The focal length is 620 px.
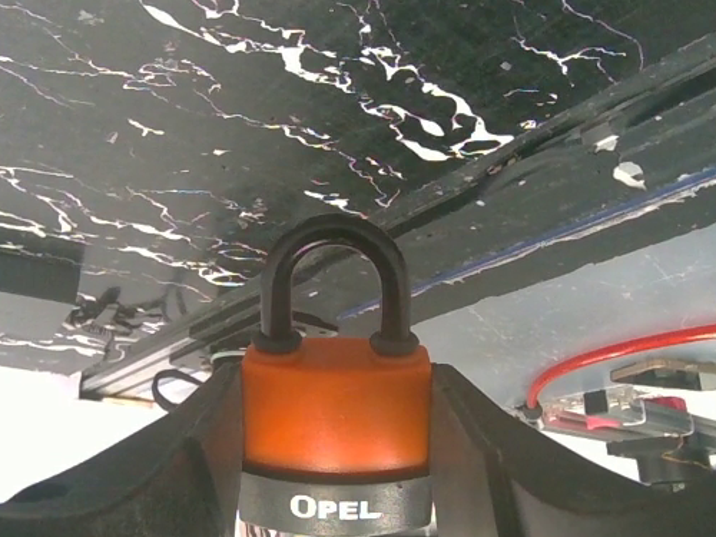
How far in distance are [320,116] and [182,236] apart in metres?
0.147

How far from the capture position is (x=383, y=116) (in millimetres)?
272

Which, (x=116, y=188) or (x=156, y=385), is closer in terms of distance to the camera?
(x=116, y=188)

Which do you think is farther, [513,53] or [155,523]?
[513,53]

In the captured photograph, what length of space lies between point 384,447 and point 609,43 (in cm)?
18.0

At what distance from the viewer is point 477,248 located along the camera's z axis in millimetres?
400

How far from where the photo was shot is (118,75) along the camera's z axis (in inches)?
9.66

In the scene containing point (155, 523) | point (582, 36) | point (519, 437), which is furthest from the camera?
point (582, 36)

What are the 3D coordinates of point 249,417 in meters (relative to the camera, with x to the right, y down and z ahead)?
(-0.024, 0.033, 0.138)

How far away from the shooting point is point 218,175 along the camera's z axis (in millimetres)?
313

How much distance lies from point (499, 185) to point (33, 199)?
24.9 cm

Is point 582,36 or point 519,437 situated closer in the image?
point 519,437

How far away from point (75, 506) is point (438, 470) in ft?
0.264

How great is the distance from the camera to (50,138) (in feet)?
0.927

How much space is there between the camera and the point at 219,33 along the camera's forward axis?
226 millimetres

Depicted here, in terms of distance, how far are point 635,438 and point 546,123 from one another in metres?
0.891

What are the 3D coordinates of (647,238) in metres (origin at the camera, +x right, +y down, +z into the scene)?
(0.176, -0.018, 0.380)

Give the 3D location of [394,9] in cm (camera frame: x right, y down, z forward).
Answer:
(1.2, -8.9, 21.8)

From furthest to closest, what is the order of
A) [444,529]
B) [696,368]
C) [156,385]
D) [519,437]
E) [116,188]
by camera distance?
[696,368]
[156,385]
[116,188]
[444,529]
[519,437]

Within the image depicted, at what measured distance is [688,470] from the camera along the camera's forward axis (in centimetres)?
95.7

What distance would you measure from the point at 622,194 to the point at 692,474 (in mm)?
814

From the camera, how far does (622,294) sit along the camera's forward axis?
470 mm

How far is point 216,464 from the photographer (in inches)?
4.11
